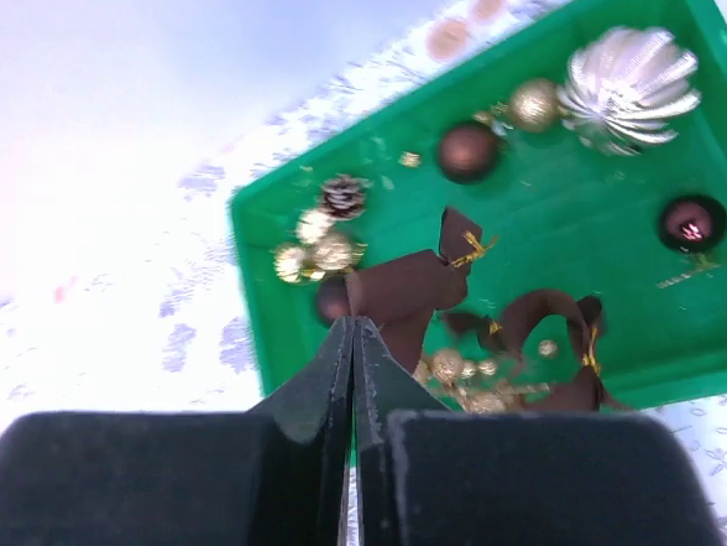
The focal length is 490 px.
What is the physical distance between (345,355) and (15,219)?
0.59 m

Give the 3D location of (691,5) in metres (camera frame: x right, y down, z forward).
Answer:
(0.185, -0.150, 0.271)

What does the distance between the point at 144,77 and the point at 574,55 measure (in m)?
0.34

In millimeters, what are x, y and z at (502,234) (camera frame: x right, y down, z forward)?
(105, -29, 368)

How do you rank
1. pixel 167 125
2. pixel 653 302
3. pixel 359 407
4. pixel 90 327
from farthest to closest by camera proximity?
pixel 90 327, pixel 167 125, pixel 653 302, pixel 359 407

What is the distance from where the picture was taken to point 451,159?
1.161 feet

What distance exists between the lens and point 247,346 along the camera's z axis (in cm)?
48.7

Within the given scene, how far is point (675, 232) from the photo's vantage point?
0.953ft

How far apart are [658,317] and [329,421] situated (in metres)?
0.31

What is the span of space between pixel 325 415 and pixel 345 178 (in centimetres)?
34.9

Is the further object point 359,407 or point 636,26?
point 636,26

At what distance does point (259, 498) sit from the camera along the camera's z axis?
32 mm

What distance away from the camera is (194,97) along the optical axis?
438 millimetres

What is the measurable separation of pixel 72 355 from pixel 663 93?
27.56 inches

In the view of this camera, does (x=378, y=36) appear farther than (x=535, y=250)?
Yes

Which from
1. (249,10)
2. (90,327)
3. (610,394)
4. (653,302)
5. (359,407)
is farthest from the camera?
(90,327)

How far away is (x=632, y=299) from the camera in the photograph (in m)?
0.32

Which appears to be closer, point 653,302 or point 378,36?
point 653,302

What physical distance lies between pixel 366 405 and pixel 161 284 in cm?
53.6

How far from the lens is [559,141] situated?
353 mm

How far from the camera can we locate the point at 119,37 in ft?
1.16

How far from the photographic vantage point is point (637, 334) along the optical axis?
31.6cm

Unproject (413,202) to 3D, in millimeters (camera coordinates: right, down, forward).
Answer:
(42, -59, 408)
